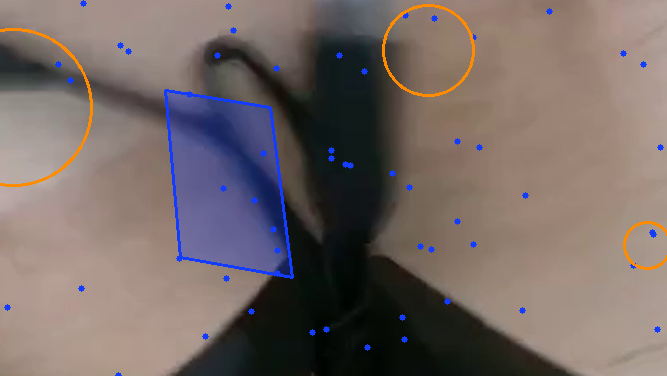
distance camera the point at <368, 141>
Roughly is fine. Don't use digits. ten centimetres
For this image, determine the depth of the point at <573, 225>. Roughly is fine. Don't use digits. eleven centimetres
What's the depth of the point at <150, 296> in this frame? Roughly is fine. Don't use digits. twelve centimetres
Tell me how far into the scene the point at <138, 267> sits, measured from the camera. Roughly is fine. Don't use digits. eleven centimetres
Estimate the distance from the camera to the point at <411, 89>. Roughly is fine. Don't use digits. ten centimetres
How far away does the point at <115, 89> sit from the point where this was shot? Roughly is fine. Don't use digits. ten centimetres
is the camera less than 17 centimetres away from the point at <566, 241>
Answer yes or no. yes
